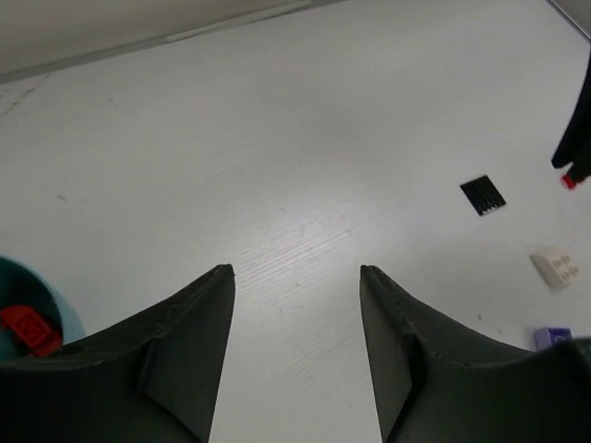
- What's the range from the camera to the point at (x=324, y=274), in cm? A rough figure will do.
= 44
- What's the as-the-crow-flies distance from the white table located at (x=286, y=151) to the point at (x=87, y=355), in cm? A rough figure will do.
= 44
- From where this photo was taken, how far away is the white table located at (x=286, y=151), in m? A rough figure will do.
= 0.50
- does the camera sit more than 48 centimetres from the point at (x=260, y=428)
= nope
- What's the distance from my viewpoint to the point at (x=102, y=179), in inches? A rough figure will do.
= 17
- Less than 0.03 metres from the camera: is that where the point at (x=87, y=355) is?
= nope
